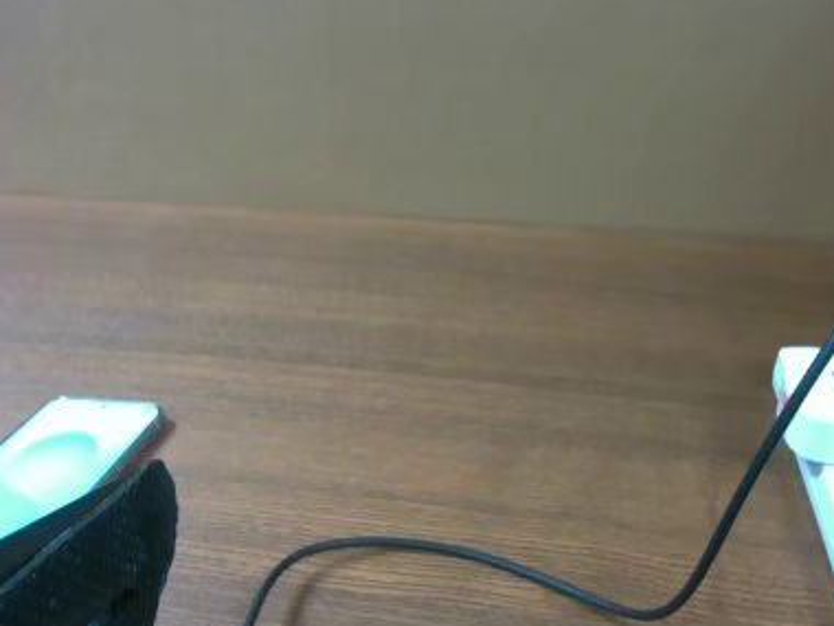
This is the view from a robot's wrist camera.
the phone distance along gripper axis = 20 centimeters.
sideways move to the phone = Left: 23 centimeters.
